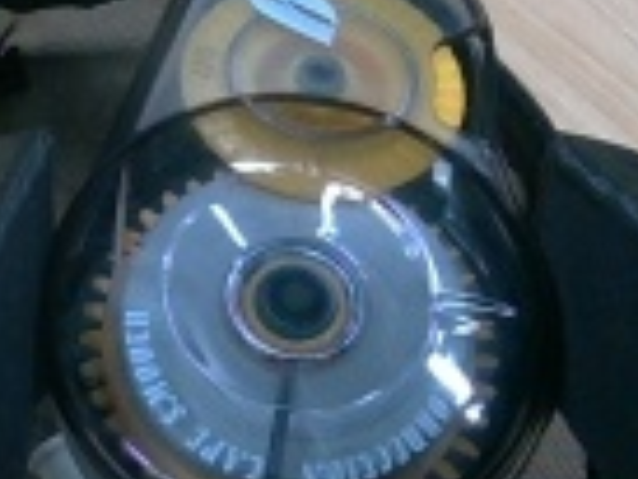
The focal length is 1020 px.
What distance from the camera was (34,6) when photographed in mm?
199

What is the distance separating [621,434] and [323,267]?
0.091 ft

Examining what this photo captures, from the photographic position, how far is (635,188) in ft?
0.297

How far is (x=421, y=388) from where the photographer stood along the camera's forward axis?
0.292ft

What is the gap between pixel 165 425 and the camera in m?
0.086

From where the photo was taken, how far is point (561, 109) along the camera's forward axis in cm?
24.6

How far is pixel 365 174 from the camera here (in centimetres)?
9.2

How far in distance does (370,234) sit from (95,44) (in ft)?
0.487

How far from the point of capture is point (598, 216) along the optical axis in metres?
0.091

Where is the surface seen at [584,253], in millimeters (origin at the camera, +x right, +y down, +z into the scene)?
(23, 1, 93)

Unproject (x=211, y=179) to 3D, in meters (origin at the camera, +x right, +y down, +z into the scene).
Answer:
(-0.010, -0.006, 0.091)

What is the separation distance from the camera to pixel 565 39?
259 millimetres

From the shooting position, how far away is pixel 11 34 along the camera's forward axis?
214 millimetres

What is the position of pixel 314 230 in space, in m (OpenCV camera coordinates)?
(-0.001, -0.001, 0.090)

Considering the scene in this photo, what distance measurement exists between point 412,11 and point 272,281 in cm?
3.2

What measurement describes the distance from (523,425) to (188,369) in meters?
0.029

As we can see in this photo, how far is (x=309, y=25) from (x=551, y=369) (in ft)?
0.127
